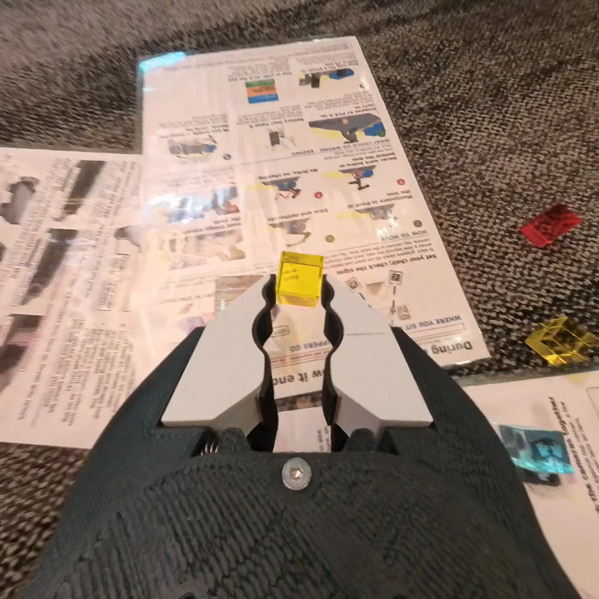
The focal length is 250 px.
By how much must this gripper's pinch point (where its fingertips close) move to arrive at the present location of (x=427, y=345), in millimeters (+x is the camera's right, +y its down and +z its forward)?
(107, 52, 56)

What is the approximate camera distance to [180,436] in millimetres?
60

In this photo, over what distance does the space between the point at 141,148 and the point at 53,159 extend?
94 millimetres

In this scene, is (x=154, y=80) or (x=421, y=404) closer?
(x=421, y=404)

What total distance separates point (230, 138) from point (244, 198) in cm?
8.6

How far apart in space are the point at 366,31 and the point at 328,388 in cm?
48.7

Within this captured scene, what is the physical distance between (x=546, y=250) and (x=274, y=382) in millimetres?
278

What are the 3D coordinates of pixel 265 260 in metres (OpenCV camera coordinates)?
(-0.032, -0.036, 0.235)

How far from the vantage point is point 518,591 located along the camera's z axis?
37mm

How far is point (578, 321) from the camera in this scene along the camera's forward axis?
0.215m

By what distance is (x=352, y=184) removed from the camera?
26.3 cm

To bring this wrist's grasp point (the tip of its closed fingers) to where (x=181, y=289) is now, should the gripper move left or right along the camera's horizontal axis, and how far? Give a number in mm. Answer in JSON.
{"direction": "left", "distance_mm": 106}

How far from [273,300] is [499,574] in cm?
10.5

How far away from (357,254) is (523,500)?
20.4cm

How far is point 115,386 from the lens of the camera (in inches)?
7.87

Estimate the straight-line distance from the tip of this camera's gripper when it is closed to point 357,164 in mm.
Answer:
188

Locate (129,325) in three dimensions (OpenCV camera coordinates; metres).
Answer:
(-0.145, 0.023, 0.215)

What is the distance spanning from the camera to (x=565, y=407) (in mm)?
192

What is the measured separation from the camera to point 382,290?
22.5 centimetres

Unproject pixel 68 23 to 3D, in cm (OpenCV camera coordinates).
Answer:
(-32.4, -38.7, 35.2)

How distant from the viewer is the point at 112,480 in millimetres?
53

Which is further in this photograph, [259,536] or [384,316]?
[384,316]

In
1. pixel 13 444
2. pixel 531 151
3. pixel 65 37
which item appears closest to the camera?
pixel 13 444

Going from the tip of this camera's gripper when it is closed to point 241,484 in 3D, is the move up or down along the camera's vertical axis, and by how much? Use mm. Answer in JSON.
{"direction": "down", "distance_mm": 49}

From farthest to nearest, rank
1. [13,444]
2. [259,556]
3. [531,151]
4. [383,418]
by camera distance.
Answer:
[531,151] > [13,444] > [383,418] > [259,556]

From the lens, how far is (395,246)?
0.239 m

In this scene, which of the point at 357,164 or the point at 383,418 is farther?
the point at 357,164
